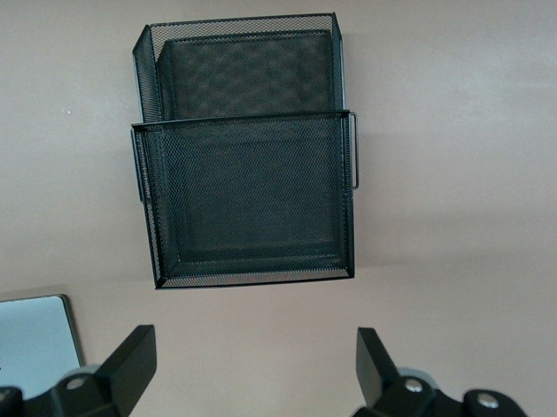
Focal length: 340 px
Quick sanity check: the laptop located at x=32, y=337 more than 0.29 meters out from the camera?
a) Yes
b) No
a
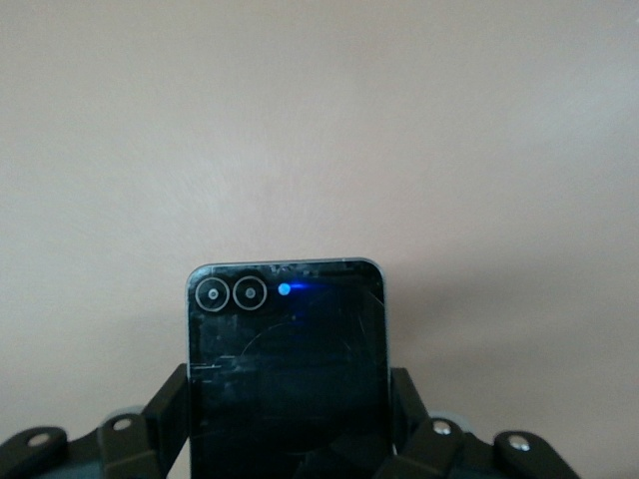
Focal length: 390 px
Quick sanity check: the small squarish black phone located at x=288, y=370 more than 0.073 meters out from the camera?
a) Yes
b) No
a
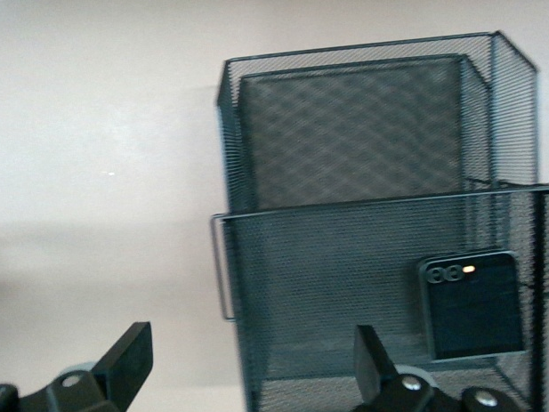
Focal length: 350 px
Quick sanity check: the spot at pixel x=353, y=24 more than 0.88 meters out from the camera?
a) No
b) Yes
a
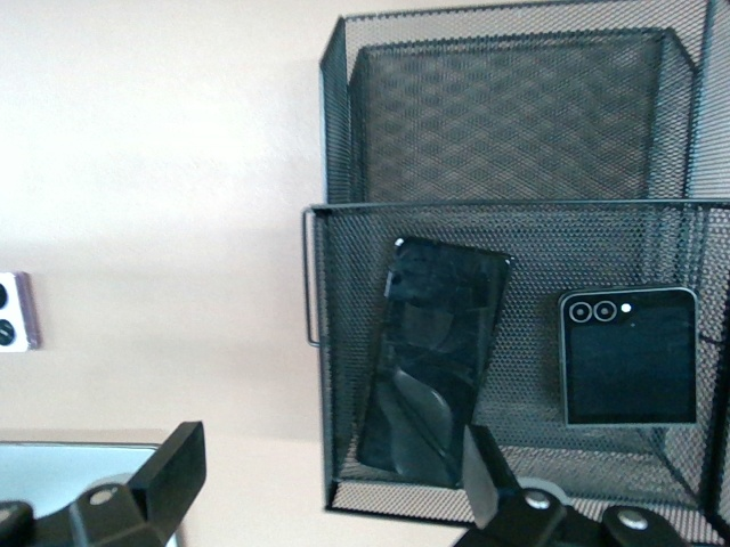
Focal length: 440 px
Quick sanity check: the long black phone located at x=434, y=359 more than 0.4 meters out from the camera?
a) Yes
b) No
b
